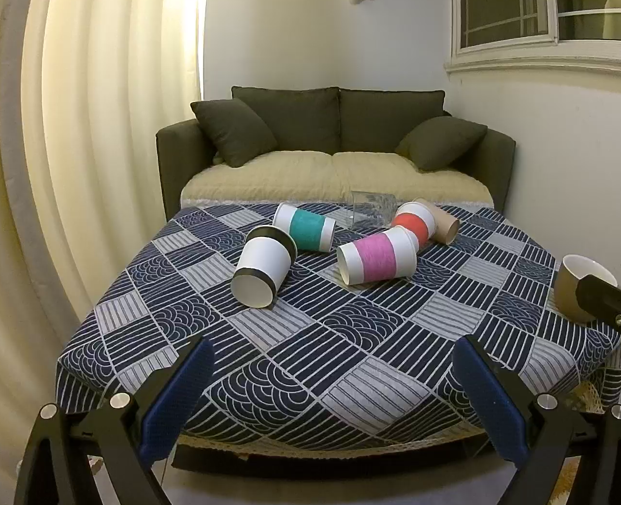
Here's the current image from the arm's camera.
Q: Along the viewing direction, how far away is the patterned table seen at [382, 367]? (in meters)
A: 0.273 m
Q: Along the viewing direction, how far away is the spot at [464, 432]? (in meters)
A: 0.272 m
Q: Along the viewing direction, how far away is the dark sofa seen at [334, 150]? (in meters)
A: 1.431 m
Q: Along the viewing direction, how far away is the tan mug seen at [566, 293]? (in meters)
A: 0.294 m
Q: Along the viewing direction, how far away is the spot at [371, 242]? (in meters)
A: 0.383 m
